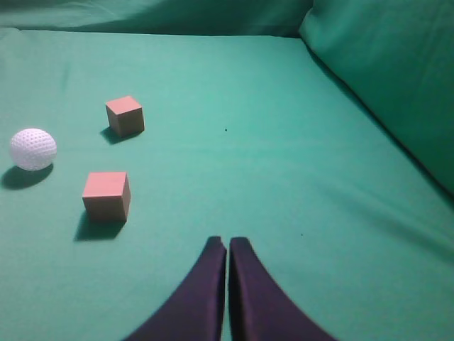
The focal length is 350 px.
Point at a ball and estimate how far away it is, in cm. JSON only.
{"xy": [33, 148], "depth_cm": 32.1}
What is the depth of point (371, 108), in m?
0.455
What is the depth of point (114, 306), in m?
0.238
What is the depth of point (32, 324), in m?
0.227
